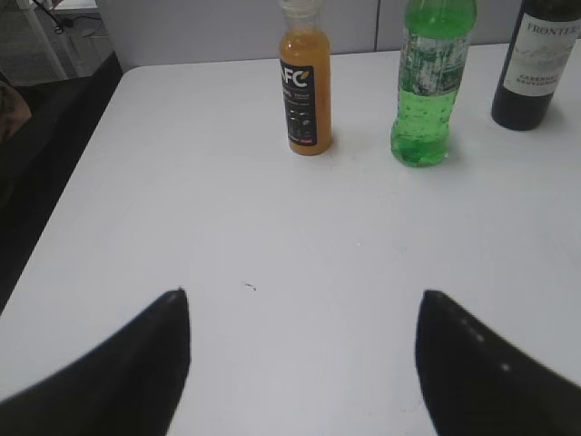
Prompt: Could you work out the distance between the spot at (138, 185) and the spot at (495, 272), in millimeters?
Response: 377

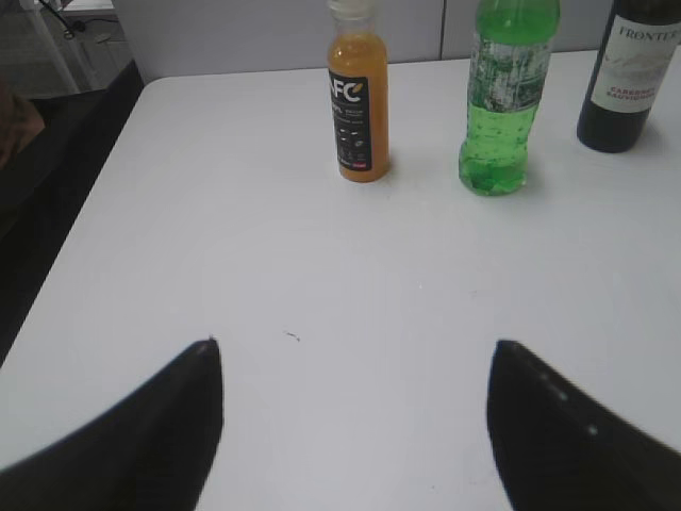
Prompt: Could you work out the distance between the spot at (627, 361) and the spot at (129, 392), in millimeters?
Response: 351

